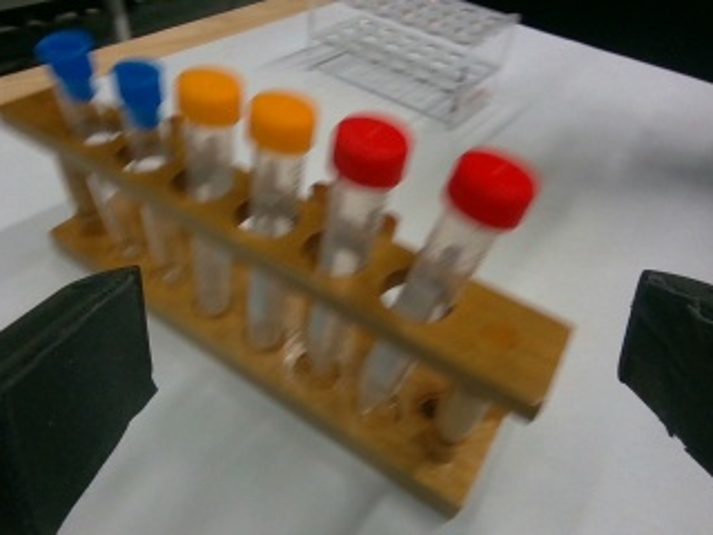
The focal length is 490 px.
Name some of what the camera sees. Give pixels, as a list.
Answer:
- red-capped tubes (431, 253)

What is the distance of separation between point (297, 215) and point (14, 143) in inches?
10.85

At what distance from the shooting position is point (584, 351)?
0.252 m

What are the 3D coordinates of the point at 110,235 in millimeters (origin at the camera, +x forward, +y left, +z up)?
(245, 127, 17)

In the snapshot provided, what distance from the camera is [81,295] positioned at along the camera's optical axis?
7.4 cm

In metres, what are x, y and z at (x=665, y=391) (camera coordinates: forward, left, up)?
(0.079, -0.049, -0.020)

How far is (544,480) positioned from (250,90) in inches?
14.23

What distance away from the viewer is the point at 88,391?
2.75 inches

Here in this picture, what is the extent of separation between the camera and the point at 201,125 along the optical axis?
0.492 feet

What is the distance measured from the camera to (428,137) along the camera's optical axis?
1.268 ft

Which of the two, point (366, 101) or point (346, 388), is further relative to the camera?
point (366, 101)

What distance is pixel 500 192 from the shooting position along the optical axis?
0.362 ft

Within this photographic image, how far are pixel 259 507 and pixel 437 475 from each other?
0.068 meters

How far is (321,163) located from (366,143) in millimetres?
229

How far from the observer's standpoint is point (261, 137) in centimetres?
14.0

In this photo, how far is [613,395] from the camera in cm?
23.4

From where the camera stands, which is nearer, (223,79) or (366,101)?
(223,79)

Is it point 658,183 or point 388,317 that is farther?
point 658,183
